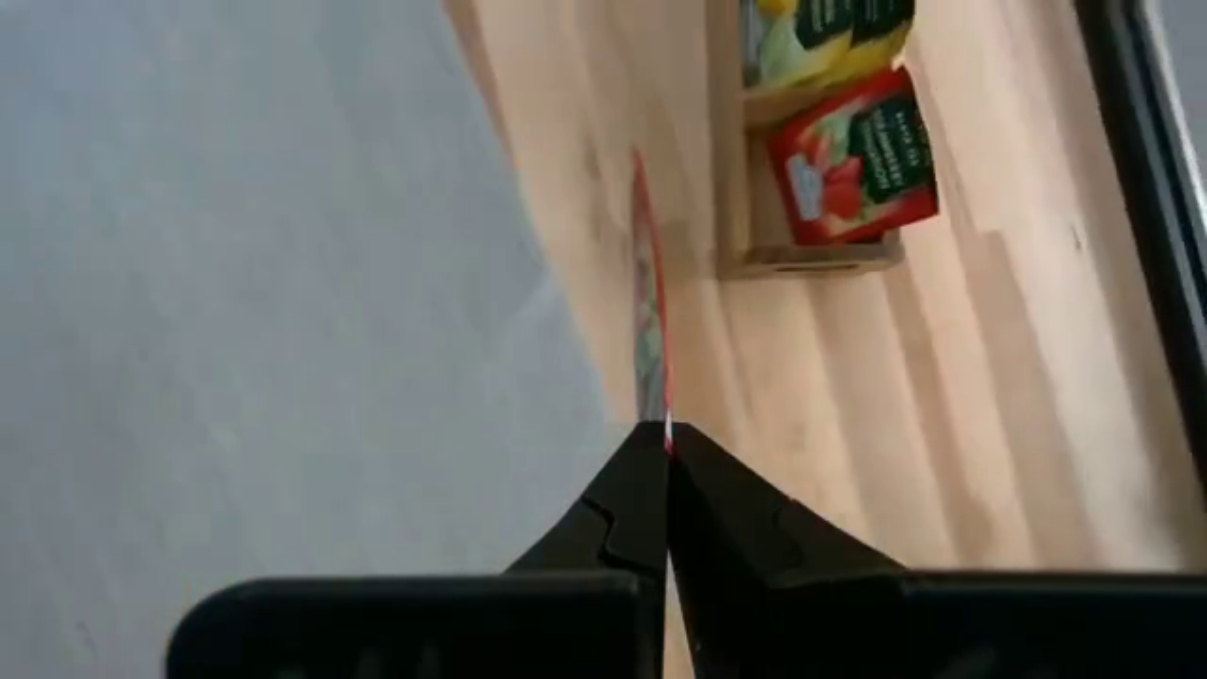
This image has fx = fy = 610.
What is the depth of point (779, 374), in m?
0.331
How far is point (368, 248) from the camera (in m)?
0.333
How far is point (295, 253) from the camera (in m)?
0.332
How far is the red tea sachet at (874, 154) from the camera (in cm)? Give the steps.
Actual size ≈ 6.7 cm
Opposite edges: (780, 183), (928, 139)
Size in pixels = √((928 - 780)² + (183 - 139)²) = 154 px
Distance = focal length × actual size / size in pixels = 610 × 6.7 / 154 = 26.5 cm
